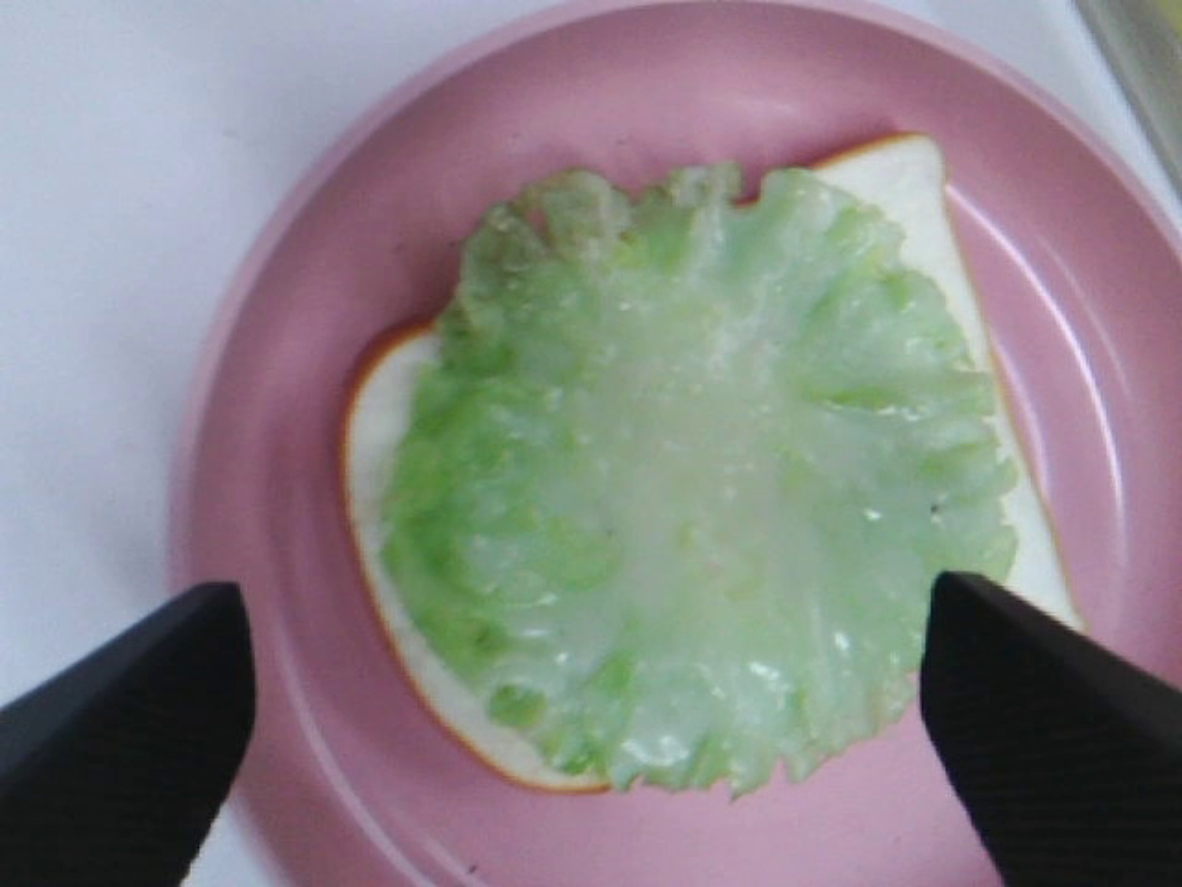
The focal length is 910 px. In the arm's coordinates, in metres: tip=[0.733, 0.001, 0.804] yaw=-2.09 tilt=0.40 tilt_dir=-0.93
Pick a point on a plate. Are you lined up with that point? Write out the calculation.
Plate: at (362, 795)
Spot straight below the gripper: (543, 580)
Error right in the picture ≈ -0.031 m
Error up in the picture ≈ -0.042 m
Picture right, in the arm's axes = (cos(yaw), sin(yaw)) = (cos(-2.09), sin(-2.09)) = (-0.496, -0.868)
Picture up, in the arm's axes = (-sin(yaw), cos(yaw)) = (0.868, -0.496)
Move = error right × picture right + error up × picture up = -0.031 × (-0.496, -0.868) + (-0.042) × (0.868, -0.496) = (-0.021, 0.048) m
New position = tip + move = (0.733, 0.001) + (-0.021, 0.048) = (0.712, 0.049) m
Distance to move = √((-0.021)² + 0.048²) = 0.052 m
Lined up (within 0.02 m)? 0.052 ≥ 0.02, so no
